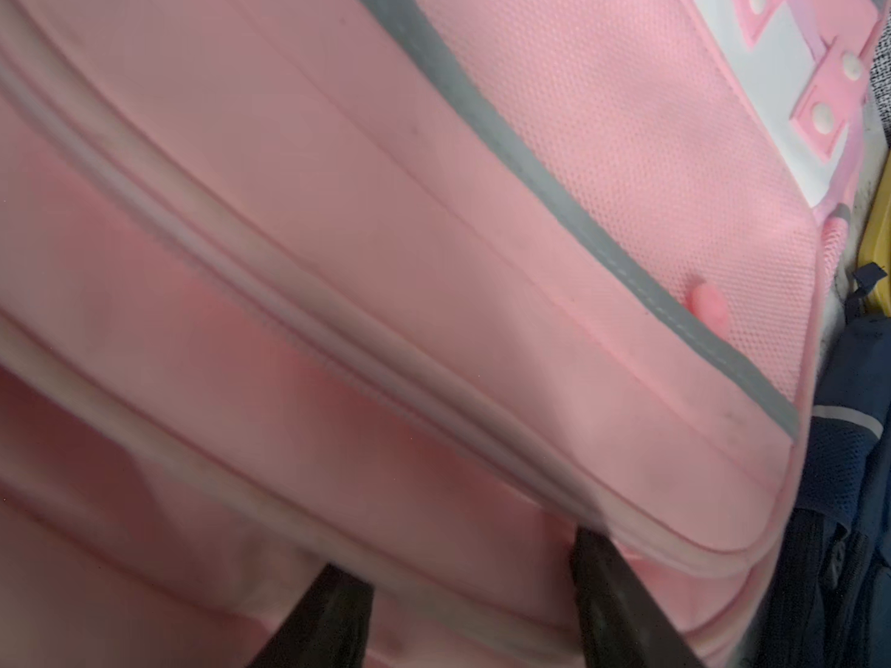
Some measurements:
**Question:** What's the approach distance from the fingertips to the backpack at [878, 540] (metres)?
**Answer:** 0.139

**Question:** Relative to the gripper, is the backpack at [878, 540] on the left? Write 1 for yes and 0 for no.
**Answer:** 0

